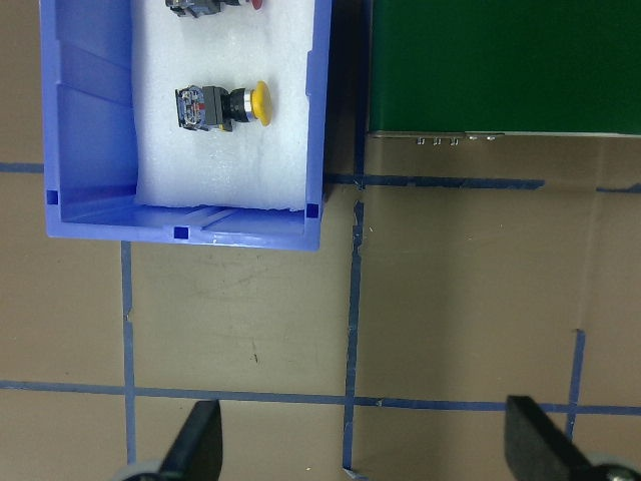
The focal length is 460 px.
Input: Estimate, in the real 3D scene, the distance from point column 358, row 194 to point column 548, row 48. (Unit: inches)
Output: Around 8.1 inches.
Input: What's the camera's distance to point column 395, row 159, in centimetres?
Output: Around 46.3 centimetres.
